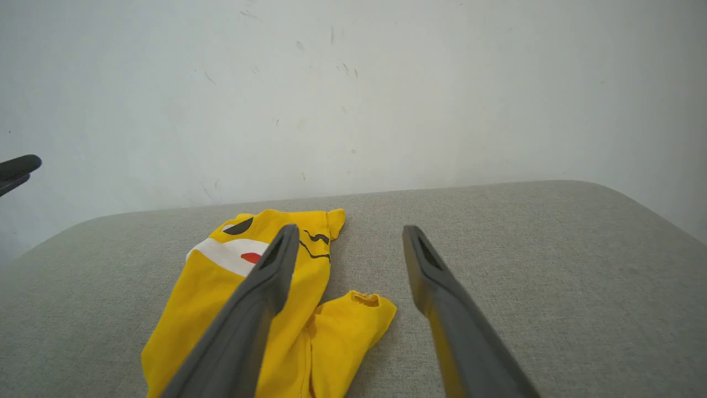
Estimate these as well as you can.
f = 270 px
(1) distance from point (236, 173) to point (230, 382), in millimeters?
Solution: 657 millimeters
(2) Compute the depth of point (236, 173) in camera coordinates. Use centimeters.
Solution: 65.8 centimeters
